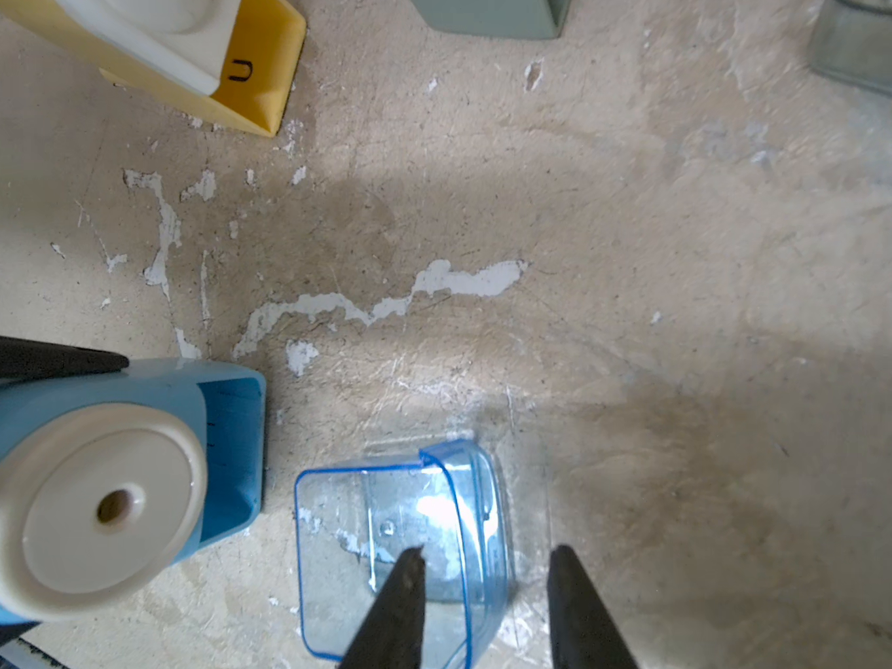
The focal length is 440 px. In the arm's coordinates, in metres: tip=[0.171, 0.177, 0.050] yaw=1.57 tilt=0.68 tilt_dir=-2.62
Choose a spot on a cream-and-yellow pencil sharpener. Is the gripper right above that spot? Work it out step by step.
Cream-and-yellow pencil sharpener: pixel (159, 4)
Going straight down, the gripper lands at: (537, 513)
Gap right in the image ≈ -0.094 m
Gap up in the image ≈ 0.137 m
Image right, in the arm's axes = (cos(yaw), sin(yaw)) = (cos(1.57), sin(1.57)) = (0.001, 1.000)
Image up, in the arm's axes = (-sin(yaw), cos(yaw)) = (-1.000, 0.001)
Move = gap right · image right + gap up · image up = -0.094 · (0.001, 1.000) + 0.137 · (-1.000, 0.001) = (-0.137, -0.094) m
Target = tip + move = (0.171, 0.177) + (-0.137, -0.094) = (0.034, 0.083) m
Length of the move = √((-0.137)² + (-0.094)²) = 0.166 m
Lined up (within 0.02 m)? 0.166 ≥ 0.02, so no
